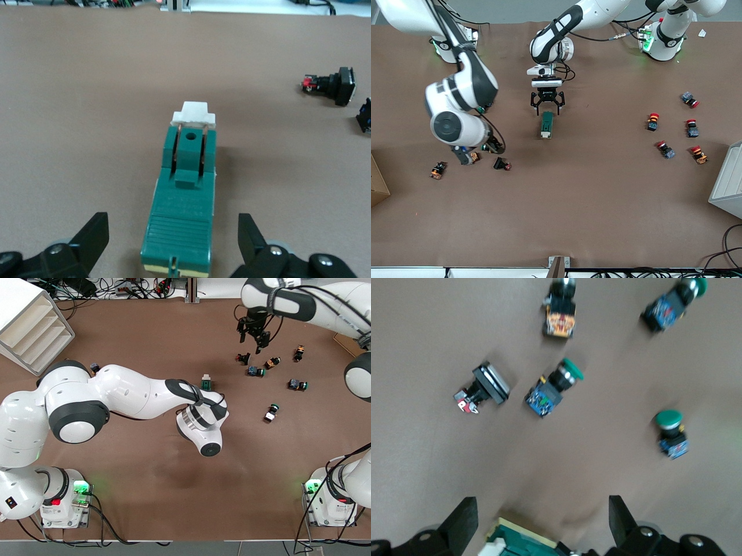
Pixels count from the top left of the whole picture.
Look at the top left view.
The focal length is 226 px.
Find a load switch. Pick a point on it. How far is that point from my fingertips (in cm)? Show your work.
Where the fingertips would meet: pixel (173, 226), depth: about 16.4 cm
Load switch: pixel (180, 222), depth: about 14.9 cm
Forward = object depth - fingertip depth = 14.9 - 16.4 = -1.5 cm
Right of the fingertips: about 0.6 cm
Down from the fingertips: about -0.8 cm
Total distance = sqrt(forward^2 + right^2 + down^2) = sqrt((-1.5)^2 + 0.6^2 + (-0.8)^2) = 1.8 cm
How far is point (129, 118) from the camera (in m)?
0.272
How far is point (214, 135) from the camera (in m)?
0.185
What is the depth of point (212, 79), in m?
0.340
